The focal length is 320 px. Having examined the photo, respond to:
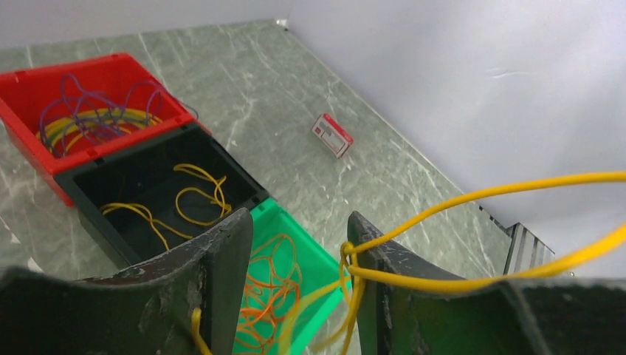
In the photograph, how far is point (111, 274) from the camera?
29.9 cm

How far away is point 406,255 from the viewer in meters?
0.094

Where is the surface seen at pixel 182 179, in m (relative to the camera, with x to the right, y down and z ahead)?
(-0.156, 0.000, 0.383)

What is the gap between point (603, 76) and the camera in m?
0.497

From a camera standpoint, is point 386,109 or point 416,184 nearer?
point 416,184

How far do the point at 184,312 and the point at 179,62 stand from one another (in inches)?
20.66

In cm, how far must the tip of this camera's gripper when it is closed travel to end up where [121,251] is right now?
17.1

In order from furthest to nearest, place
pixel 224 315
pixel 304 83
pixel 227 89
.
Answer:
1. pixel 304 83
2. pixel 227 89
3. pixel 224 315

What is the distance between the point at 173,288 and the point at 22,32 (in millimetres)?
511

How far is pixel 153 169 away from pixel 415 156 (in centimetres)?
49.6

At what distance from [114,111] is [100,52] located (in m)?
0.136

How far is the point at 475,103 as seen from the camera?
619 millimetres

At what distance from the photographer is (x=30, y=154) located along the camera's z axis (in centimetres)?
29.5

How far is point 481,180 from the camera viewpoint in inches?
26.70

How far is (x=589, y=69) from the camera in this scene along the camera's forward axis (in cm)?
50.3

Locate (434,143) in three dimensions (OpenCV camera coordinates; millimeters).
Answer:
(270, -79, 702)

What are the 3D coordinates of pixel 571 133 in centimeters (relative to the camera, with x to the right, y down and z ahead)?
(45.3, -8.0, 55.1)

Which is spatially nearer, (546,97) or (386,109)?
(546,97)

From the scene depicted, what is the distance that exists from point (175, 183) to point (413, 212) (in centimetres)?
37.8

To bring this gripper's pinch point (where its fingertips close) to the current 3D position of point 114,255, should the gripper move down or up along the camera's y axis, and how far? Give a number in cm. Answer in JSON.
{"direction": "down", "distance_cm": 4.8}

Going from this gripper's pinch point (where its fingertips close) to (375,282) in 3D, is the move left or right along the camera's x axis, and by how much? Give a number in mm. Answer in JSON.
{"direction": "right", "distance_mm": 24}

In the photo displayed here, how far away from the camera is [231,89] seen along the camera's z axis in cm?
52.9

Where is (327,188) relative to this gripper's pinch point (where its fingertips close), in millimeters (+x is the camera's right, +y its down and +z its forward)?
(29, -4, 341)

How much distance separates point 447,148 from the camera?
0.690m

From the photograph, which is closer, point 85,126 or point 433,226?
point 85,126

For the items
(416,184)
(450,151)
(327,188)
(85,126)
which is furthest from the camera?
(450,151)

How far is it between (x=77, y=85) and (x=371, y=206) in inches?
16.25
